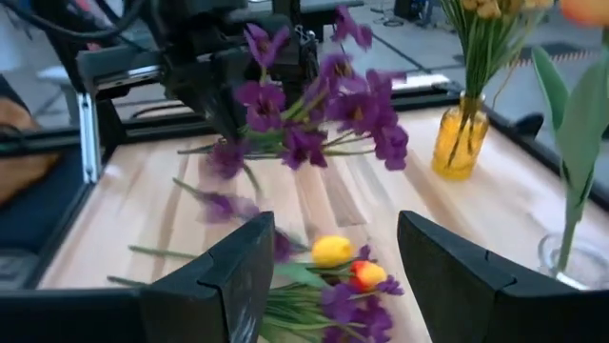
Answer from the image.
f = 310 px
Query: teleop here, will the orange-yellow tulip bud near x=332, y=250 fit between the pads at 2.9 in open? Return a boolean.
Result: True
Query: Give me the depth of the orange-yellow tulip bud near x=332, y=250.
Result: 351 mm
